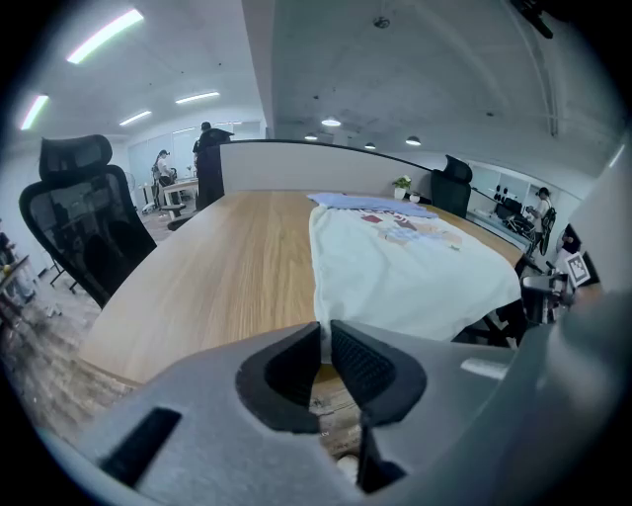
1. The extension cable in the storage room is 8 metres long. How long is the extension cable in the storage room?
8 metres
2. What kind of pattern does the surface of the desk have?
Wood grain
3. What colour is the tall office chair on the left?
Black
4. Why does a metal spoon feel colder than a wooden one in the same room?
Metal carries heat away from your hand faster than wood does.
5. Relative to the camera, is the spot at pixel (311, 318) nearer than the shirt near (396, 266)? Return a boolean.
True
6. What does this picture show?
A gripper is holding the edge of a pale piece of clothing laid on a wooden desk, in an office with chairs and people in the background.
